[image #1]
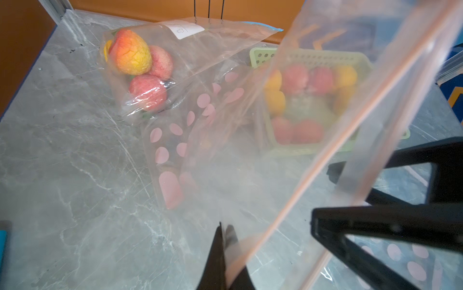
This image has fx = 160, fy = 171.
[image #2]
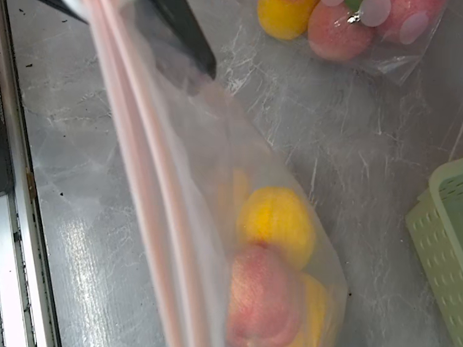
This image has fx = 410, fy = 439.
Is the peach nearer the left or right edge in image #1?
left

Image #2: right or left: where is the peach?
right

